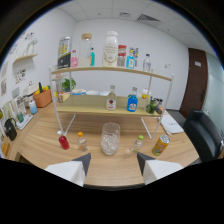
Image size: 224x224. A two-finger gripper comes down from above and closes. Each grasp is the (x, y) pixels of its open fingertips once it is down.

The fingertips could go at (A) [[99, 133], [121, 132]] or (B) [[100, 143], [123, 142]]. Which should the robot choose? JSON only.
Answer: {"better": "A", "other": "slips"}

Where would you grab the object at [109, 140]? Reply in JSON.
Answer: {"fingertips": [[99, 133], [122, 134]]}

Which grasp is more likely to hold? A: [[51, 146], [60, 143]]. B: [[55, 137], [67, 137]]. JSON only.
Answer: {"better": "B", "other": "misses"}

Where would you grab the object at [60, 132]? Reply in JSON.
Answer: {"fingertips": [[57, 139], [65, 135]]}

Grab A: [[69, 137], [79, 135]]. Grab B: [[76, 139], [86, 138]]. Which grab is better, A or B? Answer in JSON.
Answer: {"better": "B", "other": "slips"}

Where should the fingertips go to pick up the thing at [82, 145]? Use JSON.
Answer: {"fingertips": [[74, 138], [87, 141]]}

